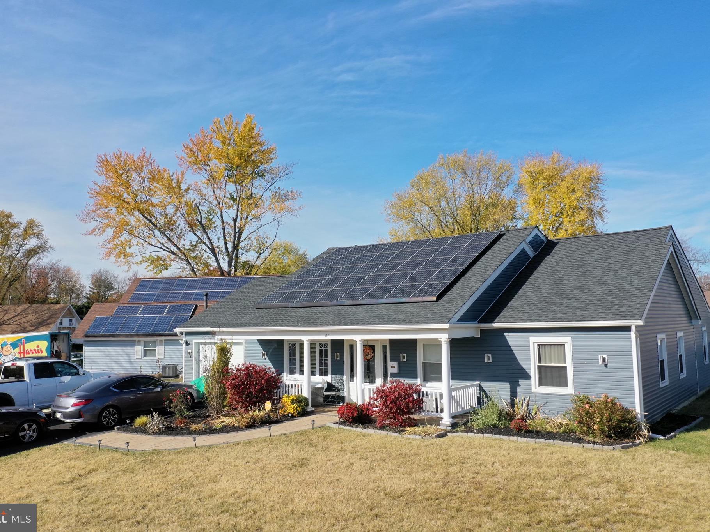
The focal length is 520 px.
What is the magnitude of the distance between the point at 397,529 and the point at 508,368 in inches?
327

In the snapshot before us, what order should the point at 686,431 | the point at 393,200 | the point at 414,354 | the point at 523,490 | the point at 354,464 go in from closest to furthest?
the point at 523,490, the point at 354,464, the point at 686,431, the point at 414,354, the point at 393,200

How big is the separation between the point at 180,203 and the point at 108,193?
534 cm

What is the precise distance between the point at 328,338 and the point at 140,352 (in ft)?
61.9

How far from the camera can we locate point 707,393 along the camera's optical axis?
19561mm

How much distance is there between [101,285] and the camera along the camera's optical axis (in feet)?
243

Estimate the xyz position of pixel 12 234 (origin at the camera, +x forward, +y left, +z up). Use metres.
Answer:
(55.00, 36.34, 3.39)

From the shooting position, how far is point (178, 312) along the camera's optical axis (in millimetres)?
30953

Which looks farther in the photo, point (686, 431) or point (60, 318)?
point (60, 318)

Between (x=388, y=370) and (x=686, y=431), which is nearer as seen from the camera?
(x=686, y=431)

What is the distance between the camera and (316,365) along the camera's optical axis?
19.1 meters

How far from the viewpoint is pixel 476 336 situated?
1499 cm

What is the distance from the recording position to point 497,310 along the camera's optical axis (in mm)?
15412

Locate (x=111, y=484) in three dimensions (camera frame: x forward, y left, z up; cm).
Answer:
(968, 454, -408)

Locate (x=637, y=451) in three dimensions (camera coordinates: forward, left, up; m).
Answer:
(11.00, -5.92, -3.88)

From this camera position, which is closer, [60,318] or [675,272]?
[675,272]

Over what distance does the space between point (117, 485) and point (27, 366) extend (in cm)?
1011

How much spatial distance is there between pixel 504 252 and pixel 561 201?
24818 millimetres

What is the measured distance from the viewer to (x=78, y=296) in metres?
77.9

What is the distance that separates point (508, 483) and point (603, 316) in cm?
601

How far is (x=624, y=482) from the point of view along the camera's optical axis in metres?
8.95

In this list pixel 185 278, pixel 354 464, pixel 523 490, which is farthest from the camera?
pixel 185 278

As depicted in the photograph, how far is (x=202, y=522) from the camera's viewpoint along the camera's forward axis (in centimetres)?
767
